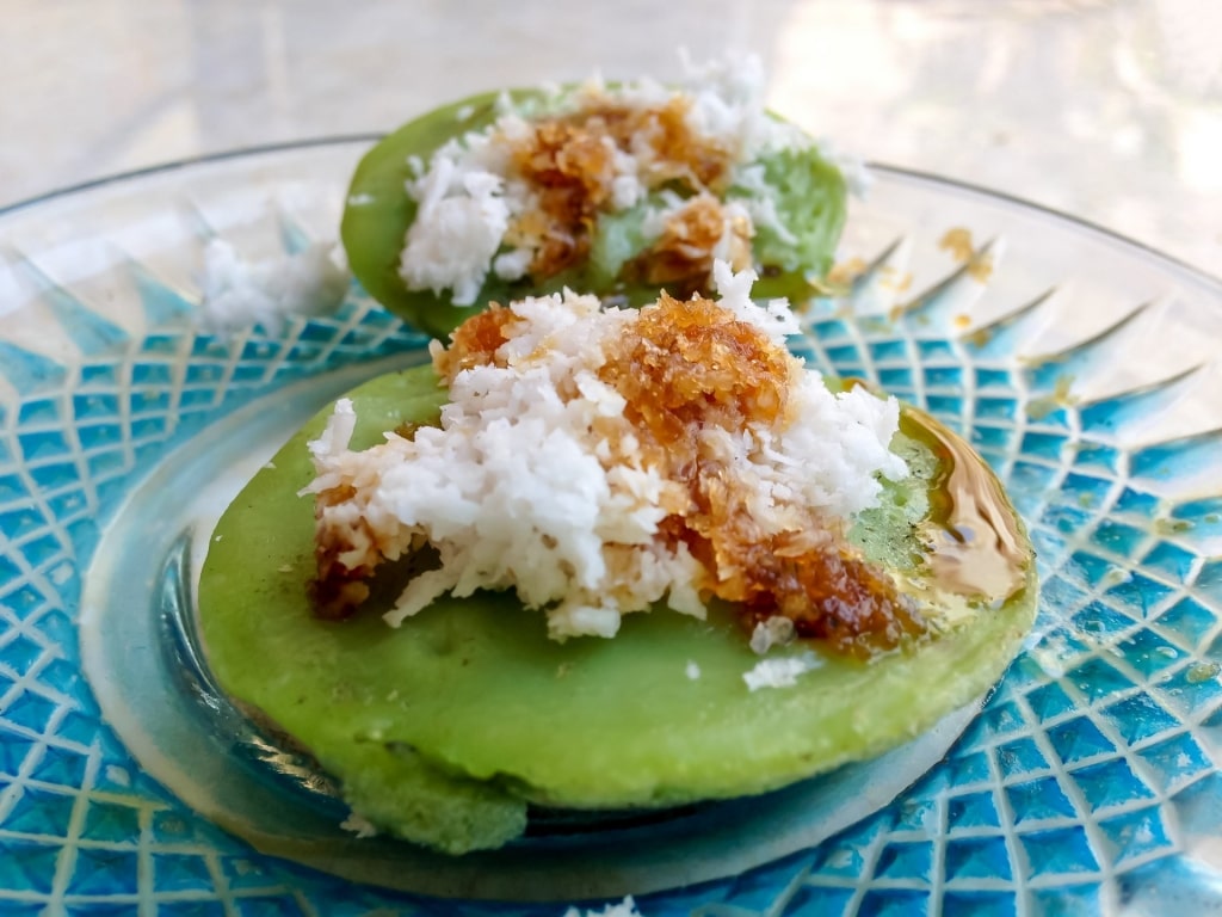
1. Can you tell me whether the coconut crumb on plate near [269, 287] or the green pancake near [584, 696] is closer to the camera?
The green pancake.
2. Please tell me how long the green pancake near [584, 696] is. I need it in inches.
2.9 in.
3. How far should the jaws open to grab the brown sugar topping near [718, 521] (inches)?
0.8 in.
4. Could you tell me how long the shredded white coconut near [576, 474] is in the real world (inches)?
2.2 in.
5. How long is the coconut crumb on plate near [269, 287] from one end to the other (inches)?
0.8 in.
6. I'd like the real length of the dessert near [609, 570], please. I need it in inches.
3.1 in.
